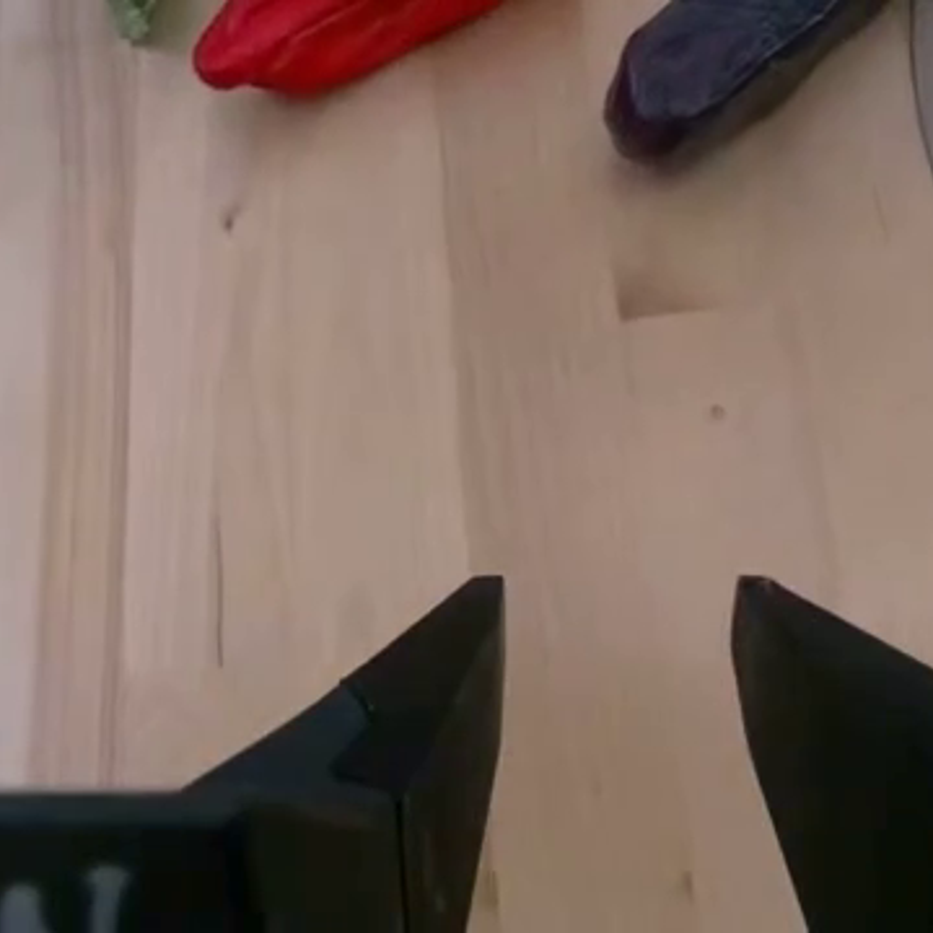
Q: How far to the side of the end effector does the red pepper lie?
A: Left by 3.3 in
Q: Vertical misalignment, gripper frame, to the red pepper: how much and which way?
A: Up by 3.3 in
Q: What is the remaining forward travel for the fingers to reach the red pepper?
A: 6.7 in
